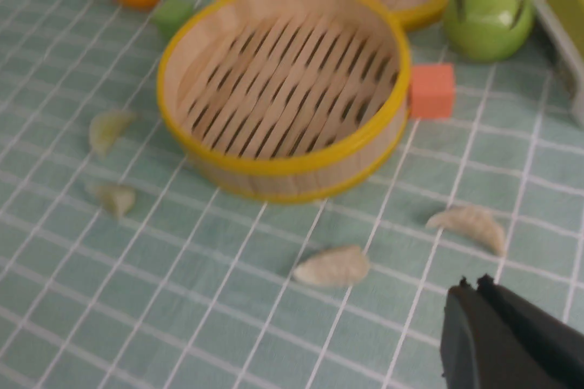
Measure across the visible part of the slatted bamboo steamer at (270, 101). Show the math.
True span ~ 21.4 cm
Endpoints: (158, 101), (406, 101)
Span in the image = 406 - 158 = 248 px
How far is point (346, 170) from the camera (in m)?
0.40
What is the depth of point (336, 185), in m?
0.42
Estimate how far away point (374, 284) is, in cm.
38.2
